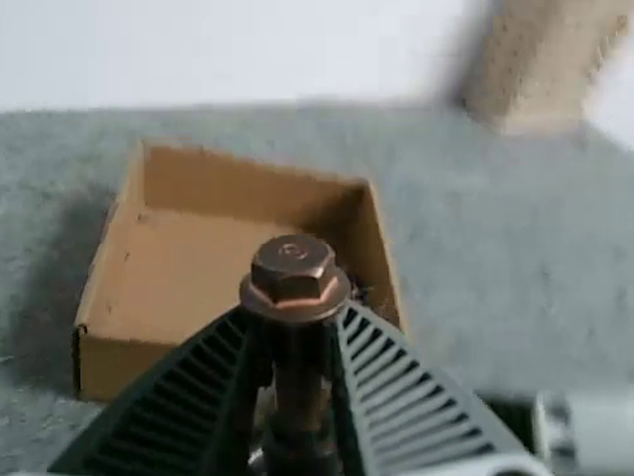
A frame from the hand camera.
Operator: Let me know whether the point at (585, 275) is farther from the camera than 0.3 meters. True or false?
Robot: True.
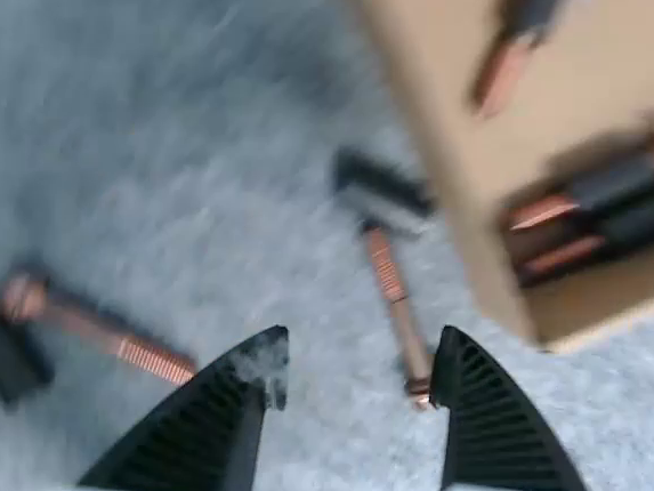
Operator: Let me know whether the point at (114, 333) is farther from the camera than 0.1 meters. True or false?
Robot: True.
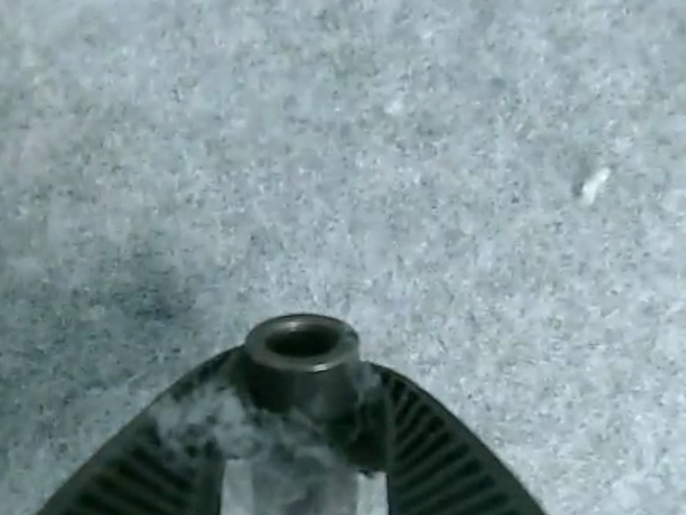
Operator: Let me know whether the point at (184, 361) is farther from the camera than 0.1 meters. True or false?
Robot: True.
